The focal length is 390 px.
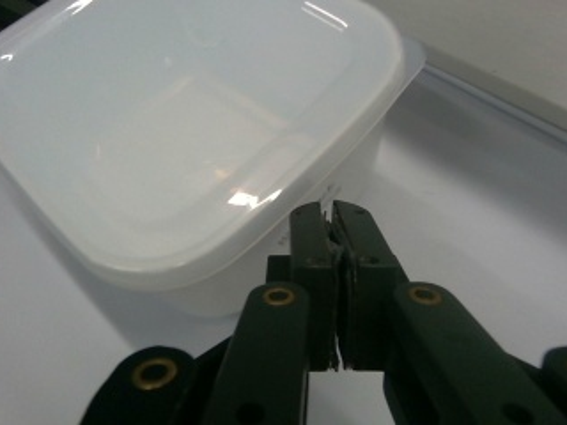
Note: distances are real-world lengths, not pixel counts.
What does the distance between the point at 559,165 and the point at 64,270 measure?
0.213 m

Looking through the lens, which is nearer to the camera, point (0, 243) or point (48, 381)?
point (48, 381)

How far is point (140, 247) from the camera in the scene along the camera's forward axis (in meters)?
0.092

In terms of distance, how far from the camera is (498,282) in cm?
13.9

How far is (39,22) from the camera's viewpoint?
132 millimetres

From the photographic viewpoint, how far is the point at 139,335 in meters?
0.148

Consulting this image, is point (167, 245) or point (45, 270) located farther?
point (45, 270)

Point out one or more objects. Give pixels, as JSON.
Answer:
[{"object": "container", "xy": [176, 133]}]

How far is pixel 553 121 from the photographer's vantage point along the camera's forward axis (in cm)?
15.7

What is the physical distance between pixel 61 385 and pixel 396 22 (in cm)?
21.5

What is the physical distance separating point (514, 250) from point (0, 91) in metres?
0.184

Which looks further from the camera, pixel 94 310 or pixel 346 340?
pixel 94 310

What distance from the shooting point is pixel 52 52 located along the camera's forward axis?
0.127 metres

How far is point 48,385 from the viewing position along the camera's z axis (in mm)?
145

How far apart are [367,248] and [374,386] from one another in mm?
71

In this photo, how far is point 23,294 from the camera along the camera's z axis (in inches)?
6.41

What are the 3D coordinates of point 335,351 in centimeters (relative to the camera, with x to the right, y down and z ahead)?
(1.1, 2.9, 8.1)

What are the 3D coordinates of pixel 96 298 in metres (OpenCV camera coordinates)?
(-0.076, 0.035, 0.158)
